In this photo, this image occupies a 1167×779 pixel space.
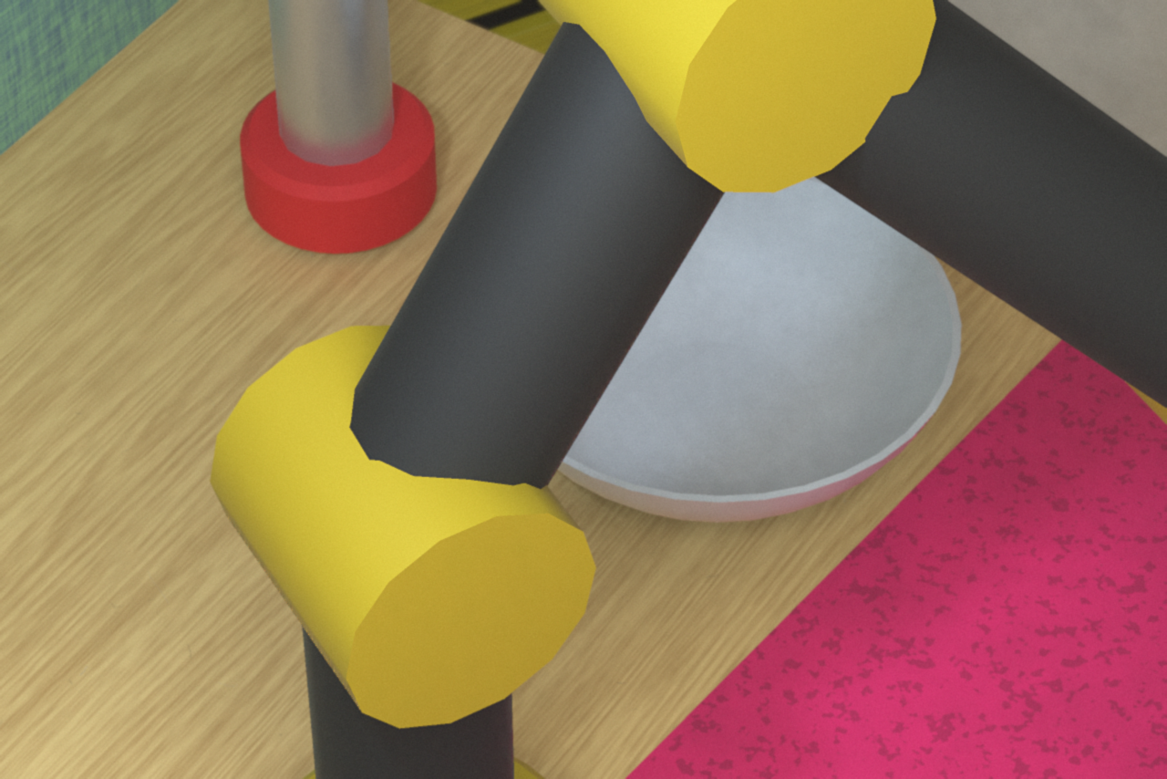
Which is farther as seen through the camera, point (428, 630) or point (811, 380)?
point (811, 380)

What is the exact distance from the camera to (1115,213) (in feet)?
3.266

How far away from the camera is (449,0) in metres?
2.046

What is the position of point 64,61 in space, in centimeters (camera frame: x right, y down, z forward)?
(-20.8, -13.1, 144.0)

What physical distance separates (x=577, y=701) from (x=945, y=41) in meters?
0.349

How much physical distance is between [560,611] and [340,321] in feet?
1.189

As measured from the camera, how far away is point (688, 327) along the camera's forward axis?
1.351 m

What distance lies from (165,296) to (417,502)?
41.2cm

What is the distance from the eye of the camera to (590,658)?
1.243 metres

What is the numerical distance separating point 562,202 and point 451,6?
1.113 metres

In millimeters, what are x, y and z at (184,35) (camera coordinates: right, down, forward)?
(-164, -146, 1480)

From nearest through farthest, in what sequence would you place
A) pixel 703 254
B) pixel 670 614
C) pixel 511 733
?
pixel 511 733
pixel 670 614
pixel 703 254

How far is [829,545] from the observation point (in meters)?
1.279

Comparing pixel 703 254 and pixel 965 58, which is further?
pixel 703 254

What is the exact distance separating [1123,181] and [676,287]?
14.81 inches

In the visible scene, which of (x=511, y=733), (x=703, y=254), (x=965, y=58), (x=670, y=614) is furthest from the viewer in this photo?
(x=703, y=254)

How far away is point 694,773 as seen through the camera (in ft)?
3.952

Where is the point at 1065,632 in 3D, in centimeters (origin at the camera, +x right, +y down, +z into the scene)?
(16.7, 8.4, 124.8)

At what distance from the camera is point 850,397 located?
1321mm

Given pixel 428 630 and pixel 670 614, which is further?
pixel 670 614

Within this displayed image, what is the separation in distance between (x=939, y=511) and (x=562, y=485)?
0.136m

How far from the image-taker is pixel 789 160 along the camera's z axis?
0.946 m

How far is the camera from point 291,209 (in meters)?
1.370
